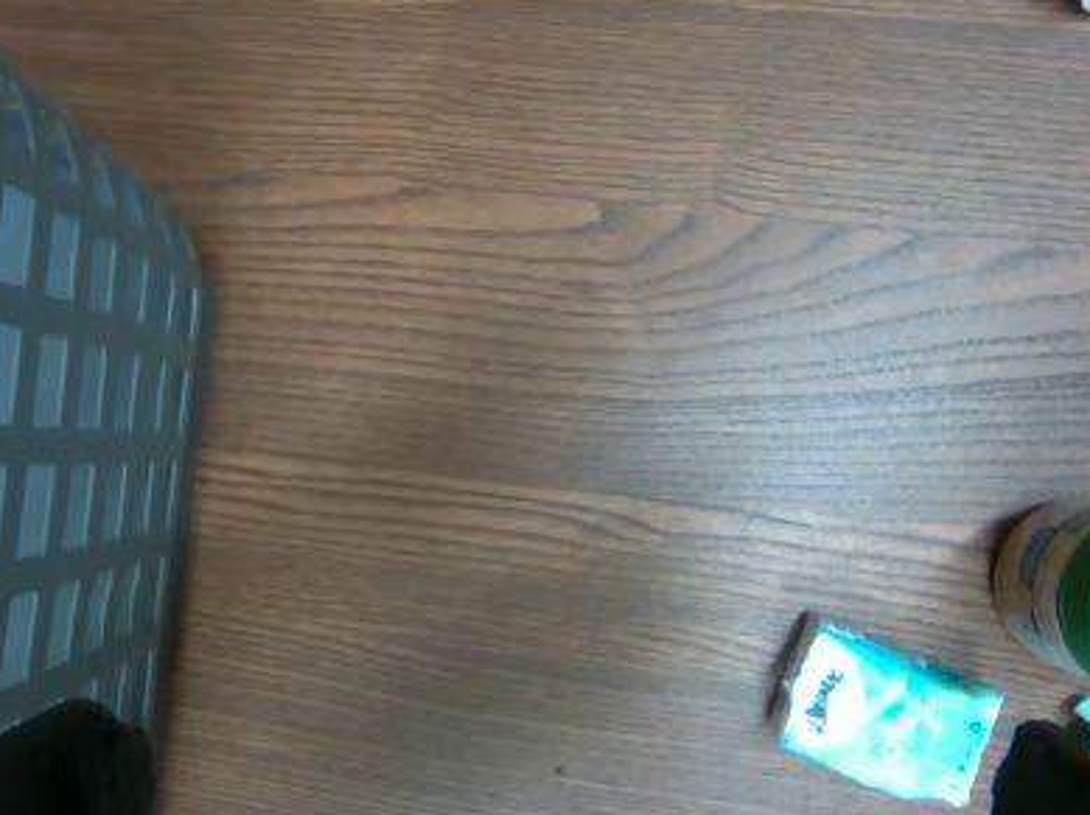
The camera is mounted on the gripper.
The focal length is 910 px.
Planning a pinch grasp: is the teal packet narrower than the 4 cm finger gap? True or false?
false
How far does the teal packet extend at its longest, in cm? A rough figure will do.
8 cm
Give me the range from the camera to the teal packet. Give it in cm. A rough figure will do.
34 cm
